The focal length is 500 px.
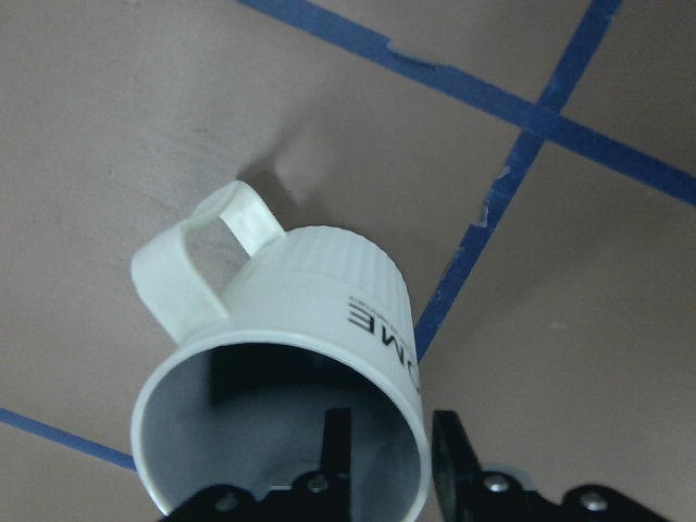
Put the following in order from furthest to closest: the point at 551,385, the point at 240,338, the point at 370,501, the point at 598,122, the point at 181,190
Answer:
1. the point at 551,385
2. the point at 181,190
3. the point at 598,122
4. the point at 370,501
5. the point at 240,338

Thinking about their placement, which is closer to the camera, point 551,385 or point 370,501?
point 370,501

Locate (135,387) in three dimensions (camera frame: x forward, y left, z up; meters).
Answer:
(0.254, 0.110, -0.065)

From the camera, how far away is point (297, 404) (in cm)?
20.9

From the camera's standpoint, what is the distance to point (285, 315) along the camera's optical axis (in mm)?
139

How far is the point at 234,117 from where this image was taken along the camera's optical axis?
0.655ft

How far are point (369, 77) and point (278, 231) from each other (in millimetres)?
70

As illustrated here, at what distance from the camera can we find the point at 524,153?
0.20m

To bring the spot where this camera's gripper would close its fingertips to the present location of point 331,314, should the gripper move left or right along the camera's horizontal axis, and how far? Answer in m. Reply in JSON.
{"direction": "left", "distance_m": 0.018}

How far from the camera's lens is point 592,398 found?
0.24m

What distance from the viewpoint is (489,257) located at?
0.700ft

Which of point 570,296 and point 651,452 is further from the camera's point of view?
point 651,452

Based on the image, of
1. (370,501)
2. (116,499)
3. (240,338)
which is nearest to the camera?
(240,338)

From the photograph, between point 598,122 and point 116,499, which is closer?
point 598,122

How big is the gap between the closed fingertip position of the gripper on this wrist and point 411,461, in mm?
9

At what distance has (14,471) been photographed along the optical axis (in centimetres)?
28.4

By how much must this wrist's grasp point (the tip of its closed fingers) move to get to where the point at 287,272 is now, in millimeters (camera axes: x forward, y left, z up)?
(8, 34, 54)

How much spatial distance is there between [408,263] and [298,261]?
0.06 meters

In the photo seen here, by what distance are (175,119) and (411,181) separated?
0.10m

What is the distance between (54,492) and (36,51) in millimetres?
240

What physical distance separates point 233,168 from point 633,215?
0.16m

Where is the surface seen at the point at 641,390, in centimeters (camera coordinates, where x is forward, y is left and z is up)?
(23.2, -13.3, -6.1)

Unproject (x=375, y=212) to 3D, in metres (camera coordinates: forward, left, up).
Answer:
(0.210, -0.010, 0.020)

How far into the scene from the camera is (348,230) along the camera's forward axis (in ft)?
0.70

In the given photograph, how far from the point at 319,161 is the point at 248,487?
0.12 metres

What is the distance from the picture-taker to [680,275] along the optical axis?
0.689 ft

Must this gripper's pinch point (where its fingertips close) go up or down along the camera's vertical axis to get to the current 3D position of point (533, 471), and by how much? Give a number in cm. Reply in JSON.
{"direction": "down", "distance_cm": 4.9}
